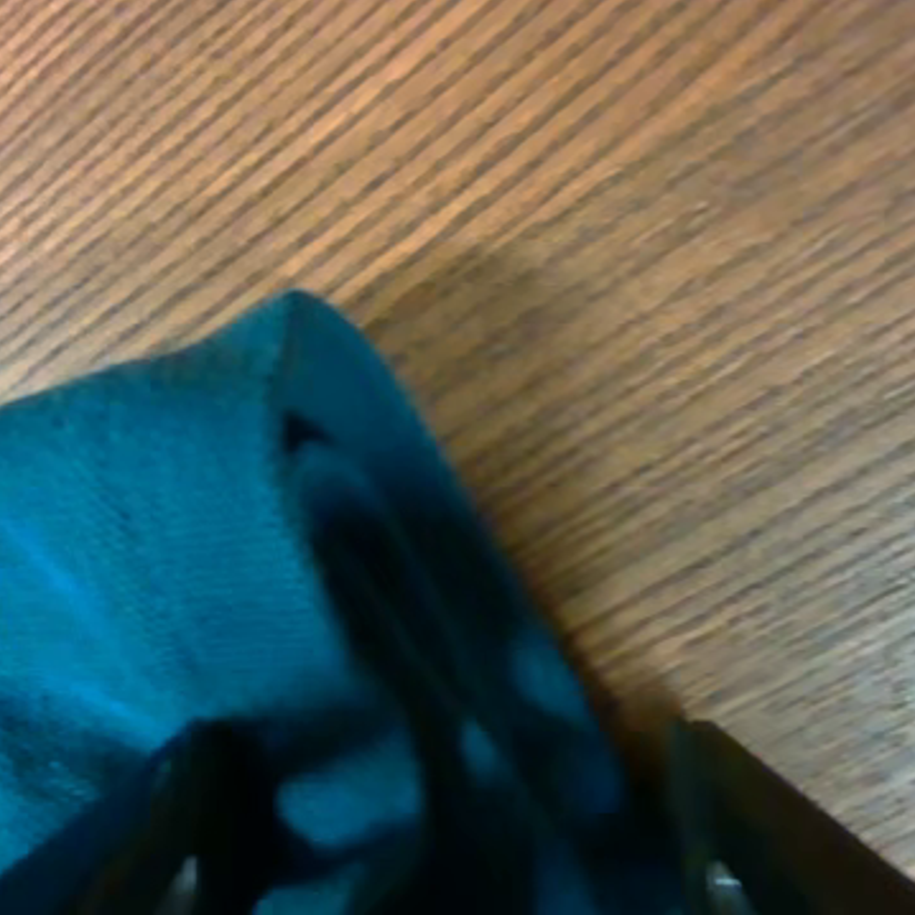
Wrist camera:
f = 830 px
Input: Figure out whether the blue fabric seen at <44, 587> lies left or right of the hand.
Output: Left
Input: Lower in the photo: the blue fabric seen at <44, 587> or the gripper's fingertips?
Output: The gripper's fingertips
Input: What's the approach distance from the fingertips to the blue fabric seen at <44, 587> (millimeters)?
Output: ~7 mm
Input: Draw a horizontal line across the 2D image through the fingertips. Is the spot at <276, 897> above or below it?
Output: Below
